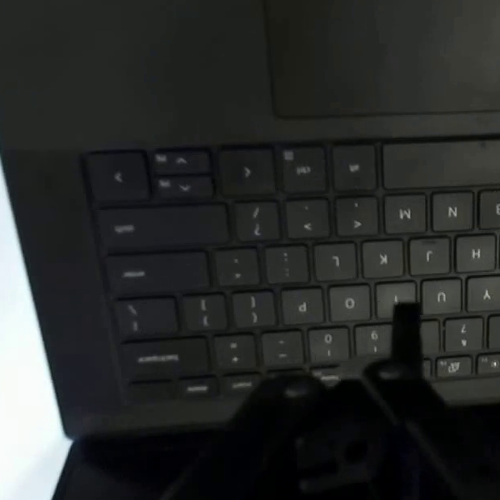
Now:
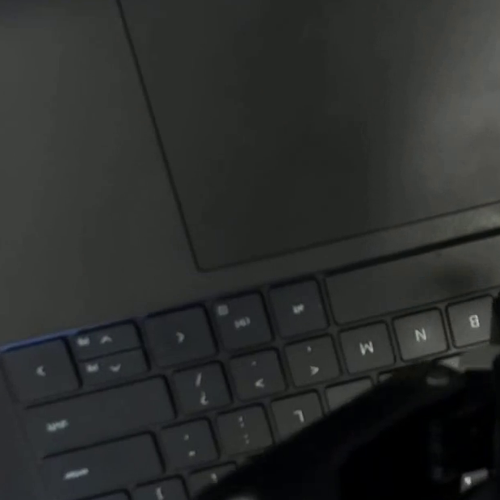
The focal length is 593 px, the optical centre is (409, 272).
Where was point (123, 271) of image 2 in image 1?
[208, 101]
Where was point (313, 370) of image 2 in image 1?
[356, 224]
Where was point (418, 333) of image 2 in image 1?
[451, 210]
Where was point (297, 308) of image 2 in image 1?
[353, 168]
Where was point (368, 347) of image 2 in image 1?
[406, 214]
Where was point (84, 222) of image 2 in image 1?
[181, 49]
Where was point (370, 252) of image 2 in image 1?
[425, 130]
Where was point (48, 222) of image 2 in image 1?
[149, 42]
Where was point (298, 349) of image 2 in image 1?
[346, 203]
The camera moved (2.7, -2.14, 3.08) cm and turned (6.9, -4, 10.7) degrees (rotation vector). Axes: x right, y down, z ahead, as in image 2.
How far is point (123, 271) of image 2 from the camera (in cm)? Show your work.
Same point in image 1: (208, 101)
Lens distortion: small
Corrected for the turn = (208, 101) rotated by (-6.9, 4, -10.7) degrees = (237, 213)
Parallax in x = 237 - 123 = 114 px
Pixels from centre = 237 - 409 = -172 px
Depth = (focal length · move right - pixels from centre · move ahead) / parallax = (593 · 2.7 - (-172) · 3.08) / 114 = (1601.1 - (-529.76)) / 114 = 2130.86 / 114 = 18.7 cm
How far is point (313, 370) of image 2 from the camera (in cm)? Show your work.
Same point in image 1: (356, 224)
Lens distortion: small
Corrected for the turn = (356, 224) rotated by (-6.9, 4, -10.7) degrees = (396, 302)
Parallax in x = 396 - 313 = 83 px
Pixels from centre = 396 - 409 = -13 px
Depth = (focal length · move right - pixels from centre · move ahead) / parallax = (593 · 2.7 - (-13) · 3.08) / 83 = (1601.1 - (-40.04)) / 83 = 1641.14 / 83 = 19.8 cm
